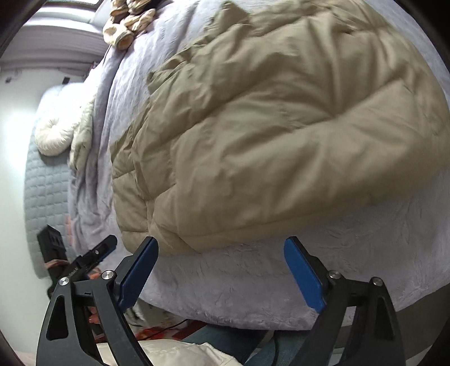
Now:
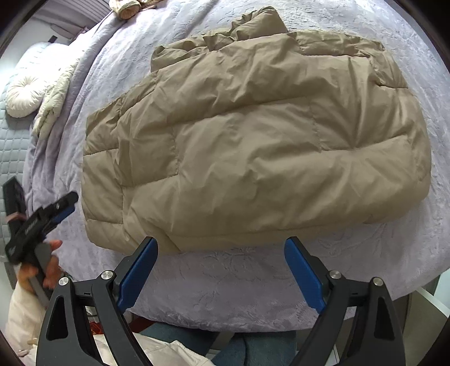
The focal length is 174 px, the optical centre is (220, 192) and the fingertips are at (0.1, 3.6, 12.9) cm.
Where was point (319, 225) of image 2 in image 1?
[308, 213]
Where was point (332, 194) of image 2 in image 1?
[308, 177]
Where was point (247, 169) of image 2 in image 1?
[220, 168]
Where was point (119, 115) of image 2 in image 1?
[132, 141]
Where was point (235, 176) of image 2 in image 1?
[211, 176]
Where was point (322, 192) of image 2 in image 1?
[296, 176]
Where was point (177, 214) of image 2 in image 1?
[178, 218]
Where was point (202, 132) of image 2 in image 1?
[184, 143]
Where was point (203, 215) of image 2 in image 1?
[195, 216]
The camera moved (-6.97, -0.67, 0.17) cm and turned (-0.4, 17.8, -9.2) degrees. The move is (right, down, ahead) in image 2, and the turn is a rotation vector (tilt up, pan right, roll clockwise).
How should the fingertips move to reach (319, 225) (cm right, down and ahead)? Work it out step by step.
Same point in image 1: (308, 213)
Lens distortion: too large to triangulate
Depth by eye ~ 14.3 cm
Right of the camera ~ 9.4 cm
Down from the camera ~ 3.2 cm
From the fingertips = (right, down, depth) - fingertips = (9.4, 3.2, 14.3) - (0.1, 3.6, 12.9) = (9.3, -0.4, 1.4) cm
Would closing now pinch that exact spot? no
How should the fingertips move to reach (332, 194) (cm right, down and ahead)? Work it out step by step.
Same point in image 1: (308, 177)
Lens distortion: too large to triangulate
Depth by eye ~ 13.6 cm
Right of the camera ~ 10.3 cm
Down from the camera ~ 0.2 cm
From the fingertips = (right, down, depth) - fingertips = (10.3, 0.2, 13.6) - (0.1, 3.6, 12.9) = (10.2, -3.4, 0.7) cm
Would closing now pinch that exact spot? no
